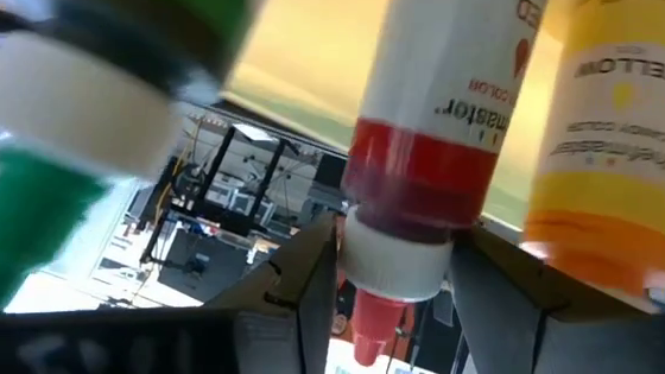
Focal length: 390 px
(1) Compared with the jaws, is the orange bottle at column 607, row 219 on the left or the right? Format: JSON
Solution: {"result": "right"}
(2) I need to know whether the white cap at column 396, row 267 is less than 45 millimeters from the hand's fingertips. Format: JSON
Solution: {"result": true}
